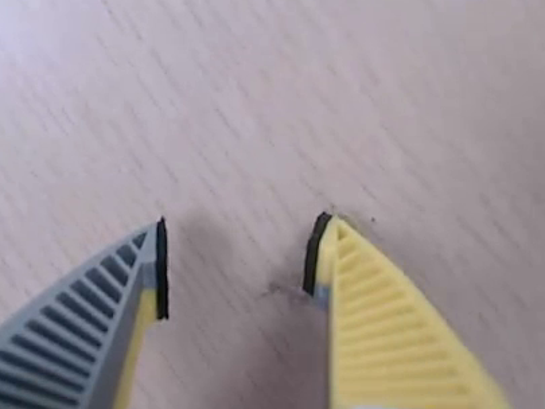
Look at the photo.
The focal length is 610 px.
The distance between the lens and the spot at x=287, y=116 is 5.0 inches.
The distance between the lens and the spot at x=154, y=36 is 4.7 inches.
Measured point to point, the spot at x=16, y=264 and the spot at x=248, y=366 are 2.2 inches apart.
The spot at x=246, y=283 lies at roughly 5.3 inches from the camera.
